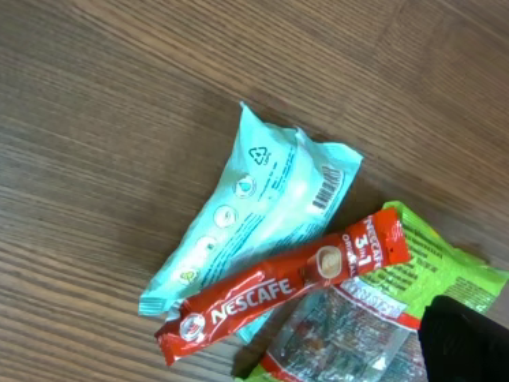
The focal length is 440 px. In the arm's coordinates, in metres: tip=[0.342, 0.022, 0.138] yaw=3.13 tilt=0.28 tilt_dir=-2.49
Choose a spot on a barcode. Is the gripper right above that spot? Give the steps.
Barcode: at (332, 175)
Going straight down, the gripper lands at: (139, 149)
Gap right in the picture ~ 0.102 m
Gap up in the picture ~ -0.014 m
Picture right, in the arm's axes = (cos(yaw), sin(yaw)) = (cos(3.13), sin(3.13)) = (-1.000, 0.012)
Picture up, in the arm's axes = (-sin(yaw), cos(yaw)) = (-0.012, -1.000)
Move = gap right * picture right + gap up * picture up = 0.102 * (-1.000, 0.012) + (-0.014) * (-0.012, -1.000) = (-0.102, 0.015) m
New position = tip + move = (0.342, 0.022) + (-0.102, 0.015) = (0.240, 0.037) m
Distance to move = sqrt((-0.102)**2 + 0.015**2) = 0.103 m
Lined up (within 0.02 m)? 0.103 >= 0.02, so no
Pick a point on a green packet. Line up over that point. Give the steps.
Green packet: at (341, 362)
Going straight down, the gripper lands at: (139, 149)
Gap right in the picture ~ 0.125 m
Gap up in the picture ~ -0.146 m
Picture right, in the arm's axes = (cos(yaw), sin(yaw)) = (cos(3.13), sin(3.13)) = (-1.000, 0.012)
Picture up, in the arm's axes = (-sin(yaw), cos(yaw)) = (-0.012, -1.000)
Move = gap right * picture right + gap up * picture up = 0.125 * (-1.000, 0.012) + (-0.146) * (-0.012, -1.000) = (-0.123, 0.147) m
New position = tip + move = (0.342, 0.022) + (-0.123, 0.147) = (0.219, 0.169) m
Distance to move = sqrt((-0.123)**2 + 0.147**2) = 0.192 m
Lined up before the move (within 0.02 m)? 0.192 >= 0.02, so no
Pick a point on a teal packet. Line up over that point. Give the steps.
Teal packet: at (268, 210)
Going straight down, the gripper lands at: (139, 149)
Gap right in the picture ~ 0.062 m
Gap up in the picture ~ -0.028 m
Picture right, in the arm's axes = (cos(yaw), sin(yaw)) = (cos(3.13), sin(3.13)) = (-1.000, 0.012)
Picture up, in the arm's axes = (-sin(yaw), cos(yaw)) = (-0.012, -1.000)
Move = gap right * picture right + gap up * picture up = 0.062 * (-1.000, 0.012) + (-0.028) * (-0.012, -1.000) = (-0.062, 0.029) m
New position = tip + move = (0.342, 0.022) + (-0.062, 0.029) = (0.280, 0.051) m
Distance to move = sqrt((-0.062)**2 + 0.029**2) = 0.068 m
Lined up before the move (within 0.02 m)? 0.068 >= 0.02, so no
